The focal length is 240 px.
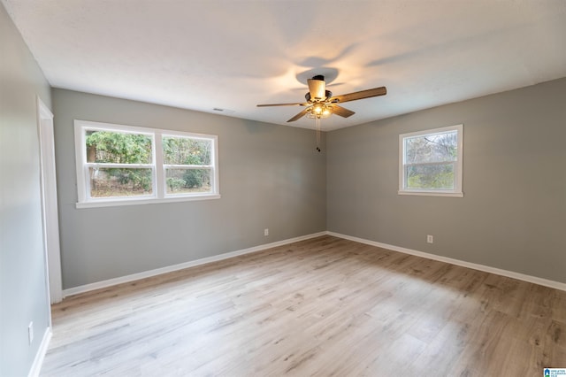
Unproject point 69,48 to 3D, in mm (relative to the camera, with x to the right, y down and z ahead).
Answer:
(-1817, -1193, 2008)

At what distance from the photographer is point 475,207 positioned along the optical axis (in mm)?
3512

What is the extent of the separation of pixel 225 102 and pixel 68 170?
215 centimetres

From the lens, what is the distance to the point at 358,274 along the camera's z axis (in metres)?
3.40

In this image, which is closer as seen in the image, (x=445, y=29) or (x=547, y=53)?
(x=445, y=29)

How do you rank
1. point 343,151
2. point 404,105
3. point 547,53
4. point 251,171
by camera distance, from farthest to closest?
1. point 343,151
2. point 251,171
3. point 404,105
4. point 547,53

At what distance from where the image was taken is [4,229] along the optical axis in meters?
1.37

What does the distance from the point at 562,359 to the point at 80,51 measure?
4.62 m

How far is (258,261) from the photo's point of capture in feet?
13.1

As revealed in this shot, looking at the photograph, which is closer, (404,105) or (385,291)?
(385,291)

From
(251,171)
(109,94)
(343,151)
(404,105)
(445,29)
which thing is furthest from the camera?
(343,151)

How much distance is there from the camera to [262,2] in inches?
59.2

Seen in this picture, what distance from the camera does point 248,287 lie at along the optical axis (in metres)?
3.07

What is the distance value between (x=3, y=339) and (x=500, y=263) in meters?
5.01

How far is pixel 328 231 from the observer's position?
5797 millimetres

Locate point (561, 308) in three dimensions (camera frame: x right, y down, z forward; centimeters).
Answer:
(289, 124, 245)

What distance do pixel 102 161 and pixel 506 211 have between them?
5.51m

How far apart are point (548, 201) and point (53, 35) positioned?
17.6 ft

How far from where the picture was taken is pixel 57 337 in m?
2.13

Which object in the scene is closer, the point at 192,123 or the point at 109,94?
the point at 109,94

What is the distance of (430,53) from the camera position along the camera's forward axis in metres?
2.18

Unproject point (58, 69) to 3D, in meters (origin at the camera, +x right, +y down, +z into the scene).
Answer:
(-2.25, -1.19, 2.37)

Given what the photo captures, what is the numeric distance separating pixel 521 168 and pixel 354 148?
2.63m
